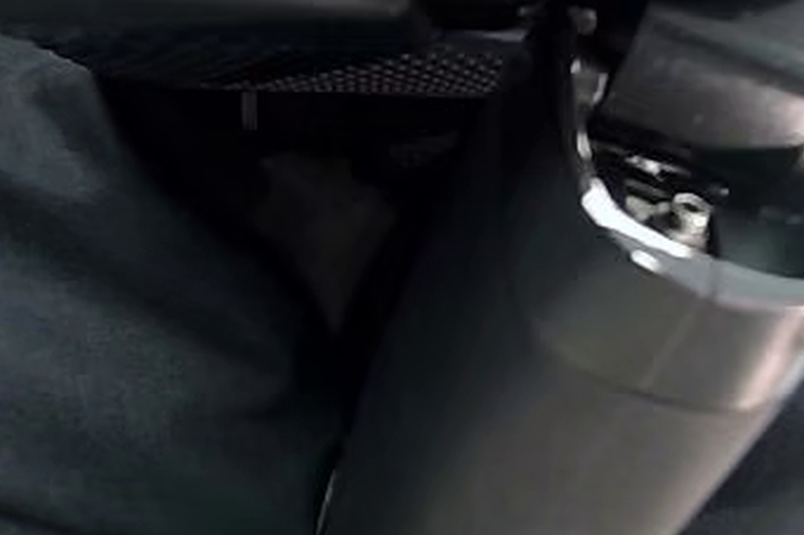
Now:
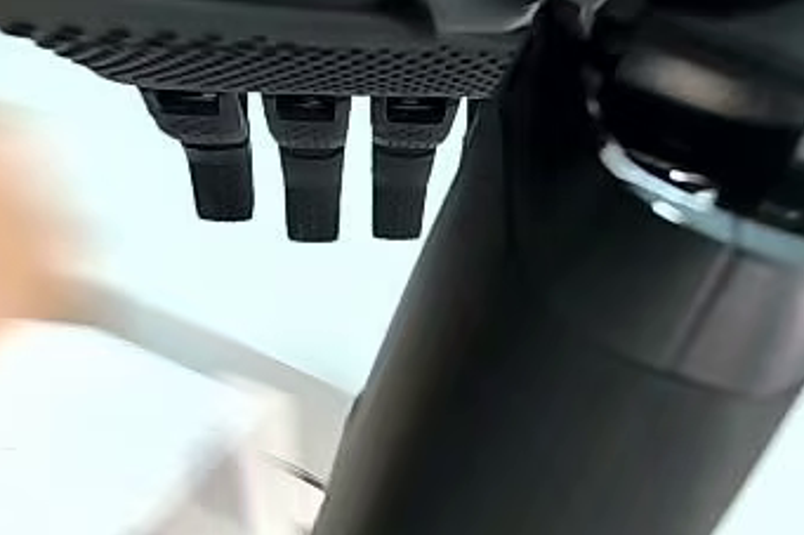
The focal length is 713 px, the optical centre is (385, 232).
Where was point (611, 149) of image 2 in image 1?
moved
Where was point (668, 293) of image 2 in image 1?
on the gripper
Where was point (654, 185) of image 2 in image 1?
moved
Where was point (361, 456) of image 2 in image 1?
on the gripper
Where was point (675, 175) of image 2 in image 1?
moved
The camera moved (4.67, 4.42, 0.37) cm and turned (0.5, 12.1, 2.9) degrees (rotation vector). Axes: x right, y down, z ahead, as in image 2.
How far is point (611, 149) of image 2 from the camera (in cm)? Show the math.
Same point in image 1: it moved, so can't triangulate
Depth by eye ≈ 6.8 cm
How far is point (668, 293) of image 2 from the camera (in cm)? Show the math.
Same point in image 1: it moves with the camera, so can't triangulate
Depth by eye ≈ 6.7 cm
